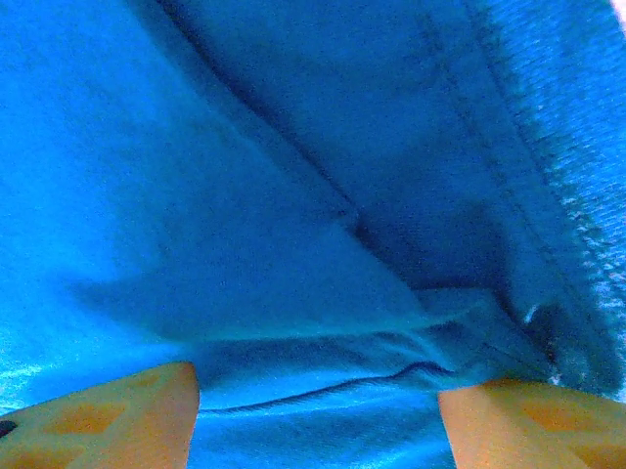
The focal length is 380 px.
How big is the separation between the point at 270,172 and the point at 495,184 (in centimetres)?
4.1

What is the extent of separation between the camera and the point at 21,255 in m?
0.095

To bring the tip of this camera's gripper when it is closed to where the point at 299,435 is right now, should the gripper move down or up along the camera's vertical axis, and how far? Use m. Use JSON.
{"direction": "down", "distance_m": 0.021}

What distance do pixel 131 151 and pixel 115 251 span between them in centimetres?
2.5

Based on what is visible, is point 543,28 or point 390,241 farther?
point 390,241

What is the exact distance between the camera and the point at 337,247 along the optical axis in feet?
0.254

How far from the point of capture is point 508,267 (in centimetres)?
7.4

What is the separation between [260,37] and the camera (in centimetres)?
6.5

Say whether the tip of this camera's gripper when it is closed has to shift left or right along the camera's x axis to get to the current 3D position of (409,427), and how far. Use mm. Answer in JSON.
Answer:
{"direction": "right", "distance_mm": 23}

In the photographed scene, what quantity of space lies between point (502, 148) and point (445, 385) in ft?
0.164

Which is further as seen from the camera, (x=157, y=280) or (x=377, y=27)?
(x=157, y=280)

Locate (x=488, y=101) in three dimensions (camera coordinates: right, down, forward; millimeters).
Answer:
(28, -22, 61)

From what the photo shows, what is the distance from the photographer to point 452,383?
0.081m

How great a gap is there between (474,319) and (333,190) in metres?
0.039

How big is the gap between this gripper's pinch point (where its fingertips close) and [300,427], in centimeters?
2.3

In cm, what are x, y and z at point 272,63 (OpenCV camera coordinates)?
(-0.7, -3.1, 6.7)

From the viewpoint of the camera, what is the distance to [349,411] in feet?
0.337

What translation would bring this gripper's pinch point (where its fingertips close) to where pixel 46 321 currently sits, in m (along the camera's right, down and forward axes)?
(-0.074, -0.012, 0.010)

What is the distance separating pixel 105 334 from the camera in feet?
0.316

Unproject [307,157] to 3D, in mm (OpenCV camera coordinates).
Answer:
(-1, -16, 74)

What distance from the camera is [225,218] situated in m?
0.084

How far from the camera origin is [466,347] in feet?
0.255

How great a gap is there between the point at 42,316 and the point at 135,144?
0.195ft
